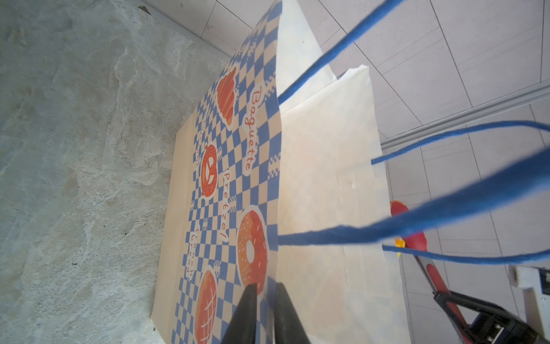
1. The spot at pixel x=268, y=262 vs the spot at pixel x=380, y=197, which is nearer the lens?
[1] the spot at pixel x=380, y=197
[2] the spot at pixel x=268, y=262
2
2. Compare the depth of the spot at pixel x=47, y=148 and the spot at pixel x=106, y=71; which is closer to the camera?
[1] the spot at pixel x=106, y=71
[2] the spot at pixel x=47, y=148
2
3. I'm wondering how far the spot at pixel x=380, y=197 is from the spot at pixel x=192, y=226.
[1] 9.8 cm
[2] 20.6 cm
2
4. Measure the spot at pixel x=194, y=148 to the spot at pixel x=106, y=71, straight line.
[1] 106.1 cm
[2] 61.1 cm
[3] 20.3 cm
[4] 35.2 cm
3
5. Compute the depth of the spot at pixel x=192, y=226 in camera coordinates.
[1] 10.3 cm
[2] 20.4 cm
2
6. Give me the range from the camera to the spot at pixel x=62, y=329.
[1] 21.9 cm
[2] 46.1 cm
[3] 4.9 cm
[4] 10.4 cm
1
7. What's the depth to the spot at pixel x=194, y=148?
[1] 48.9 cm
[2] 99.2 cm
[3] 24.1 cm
3
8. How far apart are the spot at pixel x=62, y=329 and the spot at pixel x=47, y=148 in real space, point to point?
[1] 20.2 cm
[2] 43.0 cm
1
